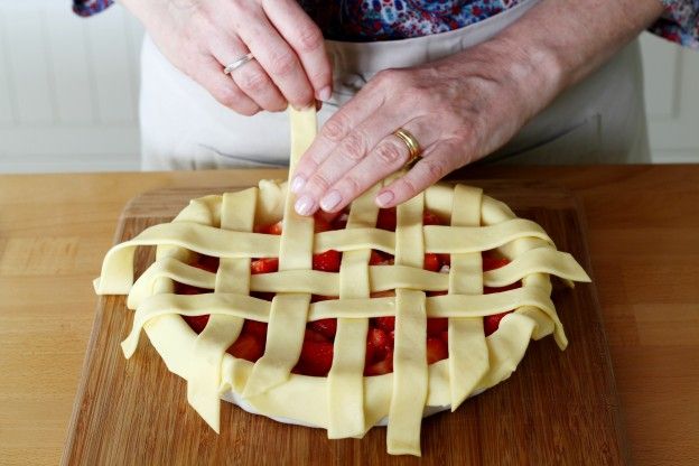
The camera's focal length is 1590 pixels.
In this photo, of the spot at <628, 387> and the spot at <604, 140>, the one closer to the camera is the spot at <628, 387>.
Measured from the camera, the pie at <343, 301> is 39.5 in away.
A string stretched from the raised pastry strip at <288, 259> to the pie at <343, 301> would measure 2.2 in.
